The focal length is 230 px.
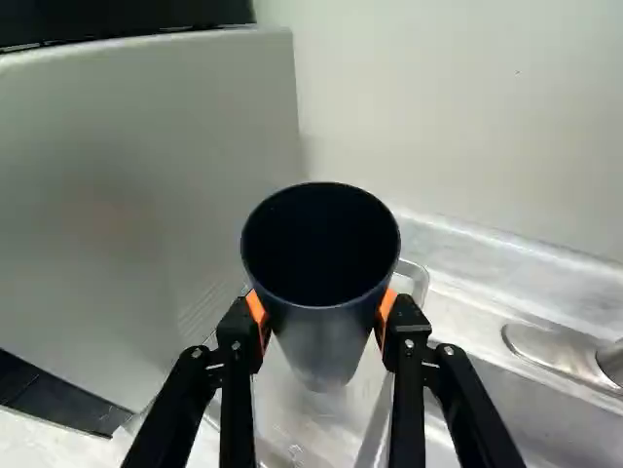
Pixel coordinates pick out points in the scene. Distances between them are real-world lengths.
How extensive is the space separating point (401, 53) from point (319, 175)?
22.0 centimetres

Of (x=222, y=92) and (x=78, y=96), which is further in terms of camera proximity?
(x=222, y=92)

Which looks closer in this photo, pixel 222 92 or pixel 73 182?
pixel 73 182

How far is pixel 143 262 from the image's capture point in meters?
0.195

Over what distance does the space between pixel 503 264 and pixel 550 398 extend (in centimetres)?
17.6

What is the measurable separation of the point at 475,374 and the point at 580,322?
0.391 meters

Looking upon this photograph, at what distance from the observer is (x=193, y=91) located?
7.34 inches

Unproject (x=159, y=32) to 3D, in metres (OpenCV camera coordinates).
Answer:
(-0.125, -0.164, 0.175)

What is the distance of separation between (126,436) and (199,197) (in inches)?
10.71

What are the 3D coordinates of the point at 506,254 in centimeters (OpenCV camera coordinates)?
(27.5, 1.6, 34.1)

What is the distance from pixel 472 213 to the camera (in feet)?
1.159

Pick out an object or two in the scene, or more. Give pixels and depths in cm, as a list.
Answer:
- pale wall (438, 107): 29.5 cm

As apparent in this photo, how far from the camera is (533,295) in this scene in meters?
0.352

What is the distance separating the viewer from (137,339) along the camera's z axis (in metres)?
0.211

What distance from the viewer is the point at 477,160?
0.310 m

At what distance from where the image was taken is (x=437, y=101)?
0.956 feet

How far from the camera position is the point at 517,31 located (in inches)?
8.78

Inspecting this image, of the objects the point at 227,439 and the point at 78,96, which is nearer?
the point at 227,439
